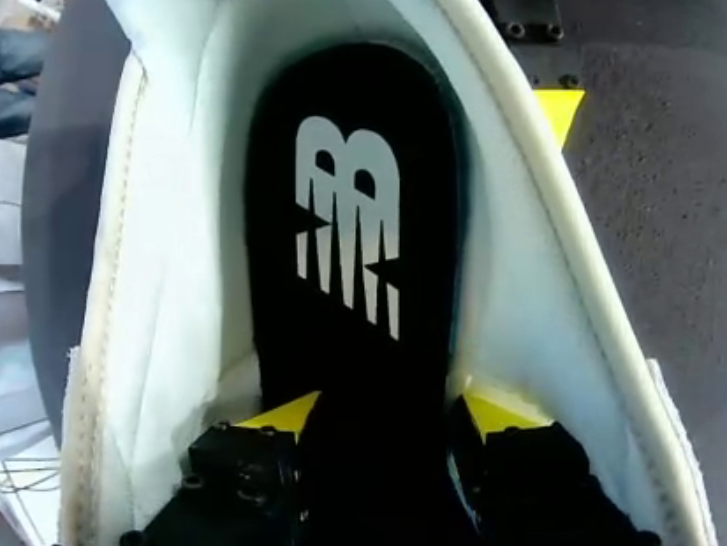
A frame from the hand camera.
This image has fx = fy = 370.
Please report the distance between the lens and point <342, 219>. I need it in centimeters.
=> About 9.2cm
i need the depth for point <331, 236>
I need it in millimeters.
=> About 94mm
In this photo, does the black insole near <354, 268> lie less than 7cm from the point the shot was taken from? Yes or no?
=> No
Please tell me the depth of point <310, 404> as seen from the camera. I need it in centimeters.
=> About 10.1cm
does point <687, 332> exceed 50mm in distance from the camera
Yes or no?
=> Yes
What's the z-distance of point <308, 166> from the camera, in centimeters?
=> About 9.2cm
